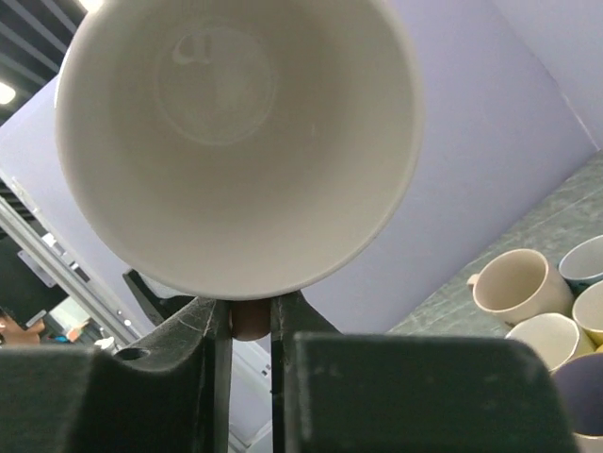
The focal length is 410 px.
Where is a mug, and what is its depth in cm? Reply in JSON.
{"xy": [519, 287], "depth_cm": 51.0}
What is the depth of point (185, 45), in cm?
12.9
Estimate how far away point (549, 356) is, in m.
0.41
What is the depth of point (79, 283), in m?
0.92
